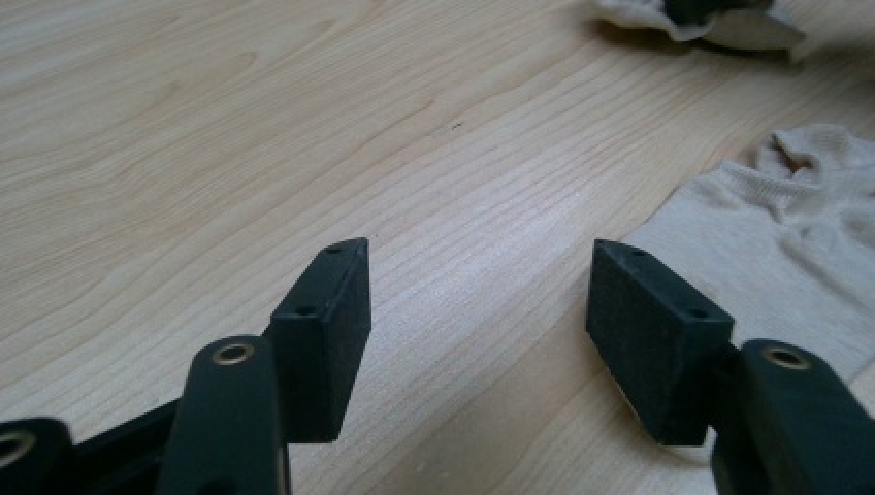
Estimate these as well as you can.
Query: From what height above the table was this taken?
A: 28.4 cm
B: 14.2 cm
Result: B
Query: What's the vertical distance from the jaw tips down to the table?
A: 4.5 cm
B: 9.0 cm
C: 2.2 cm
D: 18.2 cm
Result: A
